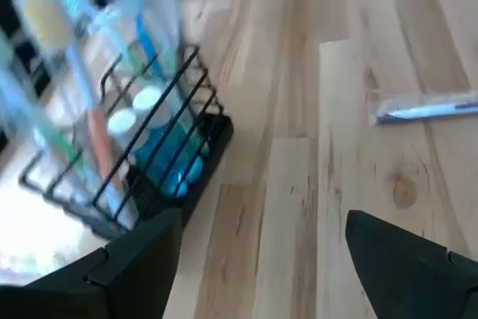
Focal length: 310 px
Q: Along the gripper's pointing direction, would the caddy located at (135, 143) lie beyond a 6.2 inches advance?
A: nope
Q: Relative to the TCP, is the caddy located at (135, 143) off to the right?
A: nope
